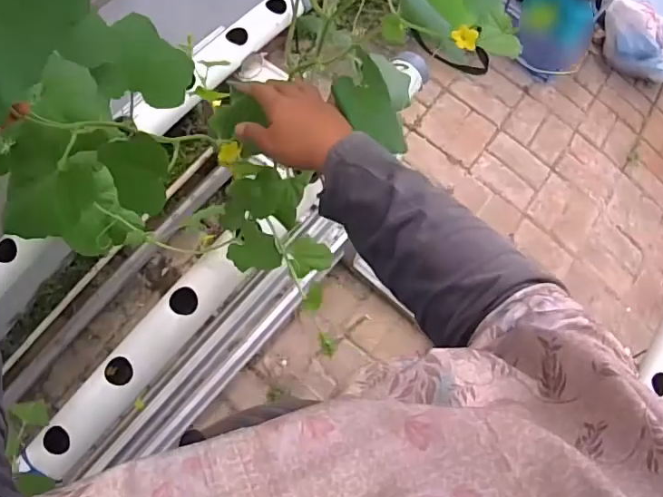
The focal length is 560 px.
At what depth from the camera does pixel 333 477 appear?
24.2cm

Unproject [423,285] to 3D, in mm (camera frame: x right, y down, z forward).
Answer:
(70, 28, 423)

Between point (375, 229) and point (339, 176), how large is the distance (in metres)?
0.056

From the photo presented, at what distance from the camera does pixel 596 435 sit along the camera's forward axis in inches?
9.35

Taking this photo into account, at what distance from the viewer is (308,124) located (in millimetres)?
507

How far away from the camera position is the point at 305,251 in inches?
29.85

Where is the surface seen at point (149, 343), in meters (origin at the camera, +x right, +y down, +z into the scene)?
(-0.273, 0.143, 0.802)

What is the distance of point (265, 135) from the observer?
0.523m

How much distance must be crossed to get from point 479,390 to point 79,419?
2.181 feet

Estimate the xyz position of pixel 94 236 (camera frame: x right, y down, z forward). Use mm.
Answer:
(-364, -23, 811)

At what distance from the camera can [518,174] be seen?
1.580 m

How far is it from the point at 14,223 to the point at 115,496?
29.5cm

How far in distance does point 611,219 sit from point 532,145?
331 mm

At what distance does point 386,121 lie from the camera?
583 millimetres

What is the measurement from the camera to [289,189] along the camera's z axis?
0.781 m

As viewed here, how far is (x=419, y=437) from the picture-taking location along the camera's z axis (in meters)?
0.249

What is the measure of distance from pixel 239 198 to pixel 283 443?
43.0 cm
